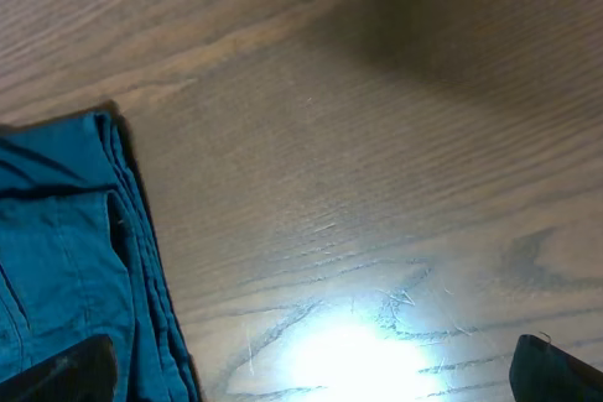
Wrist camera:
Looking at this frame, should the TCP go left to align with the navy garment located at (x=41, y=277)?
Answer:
yes
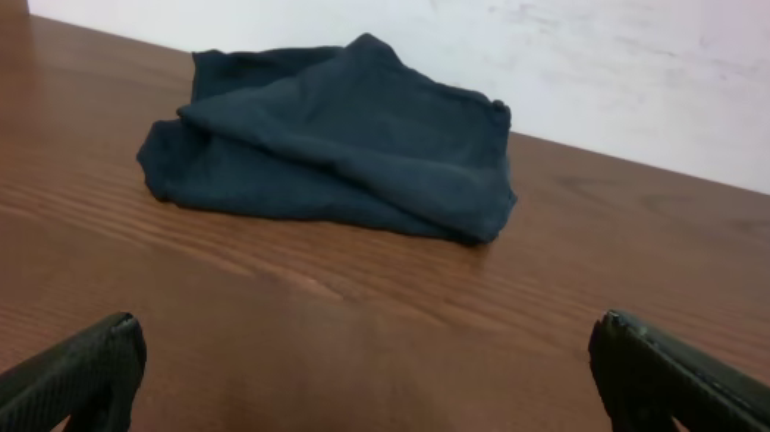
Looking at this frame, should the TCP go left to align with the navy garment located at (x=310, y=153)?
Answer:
yes
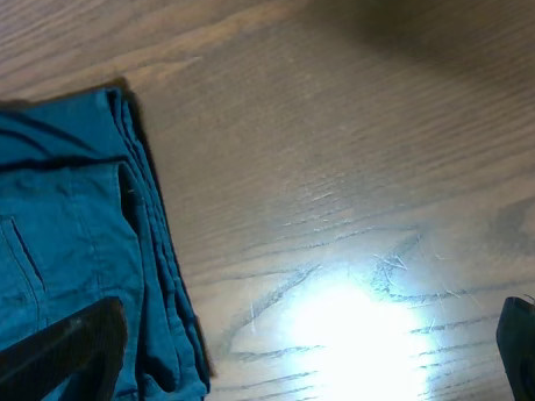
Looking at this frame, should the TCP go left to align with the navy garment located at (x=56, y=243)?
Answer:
yes
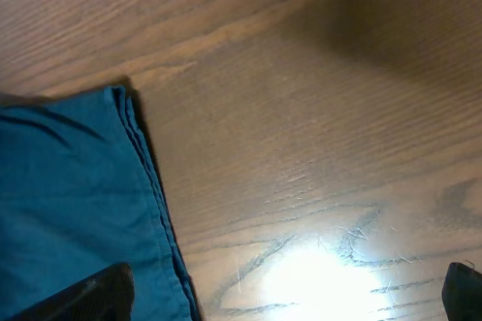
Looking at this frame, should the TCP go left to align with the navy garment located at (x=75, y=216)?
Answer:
yes
